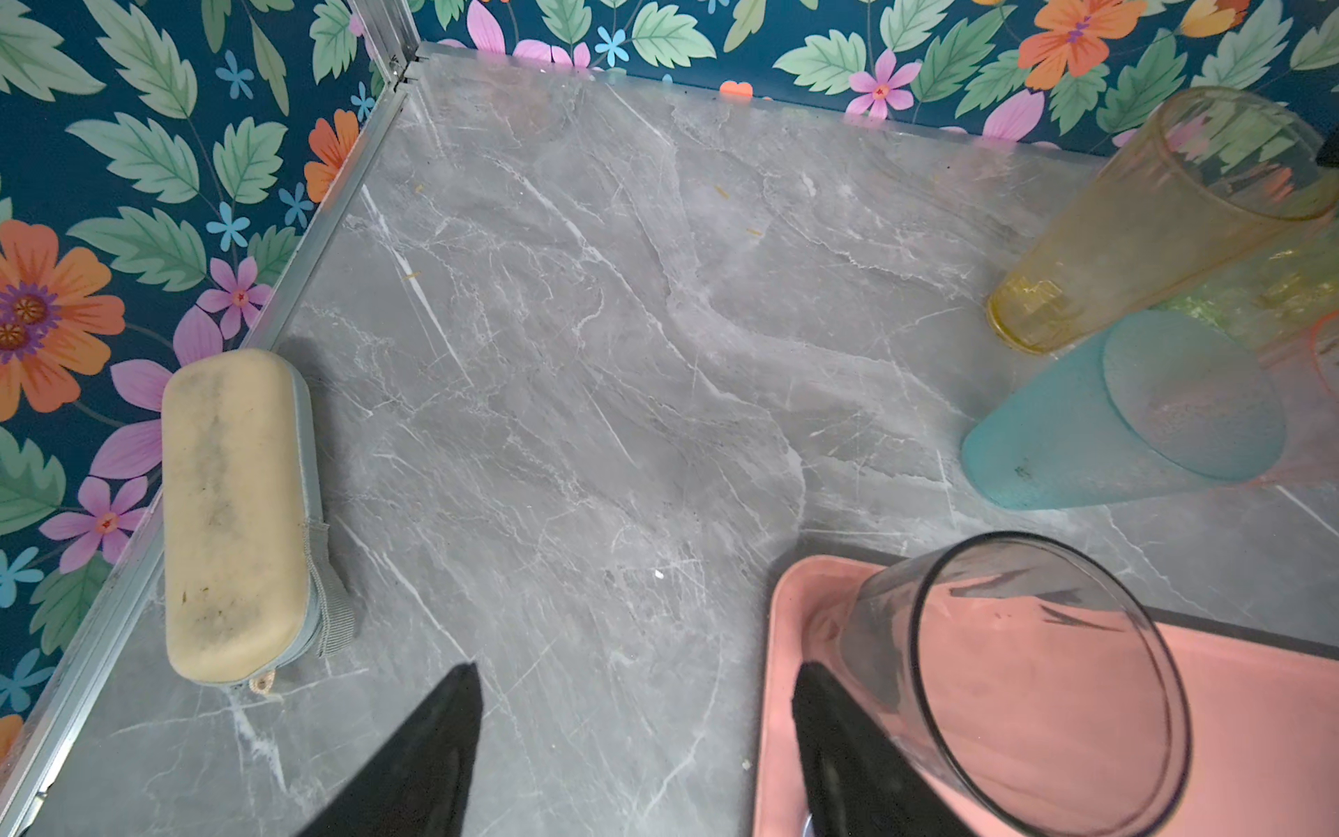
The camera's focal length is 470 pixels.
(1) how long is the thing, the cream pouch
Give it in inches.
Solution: 7.1
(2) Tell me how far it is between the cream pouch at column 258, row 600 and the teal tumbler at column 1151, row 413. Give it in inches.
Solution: 17.0
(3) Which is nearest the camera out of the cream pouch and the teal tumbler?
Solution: teal tumbler
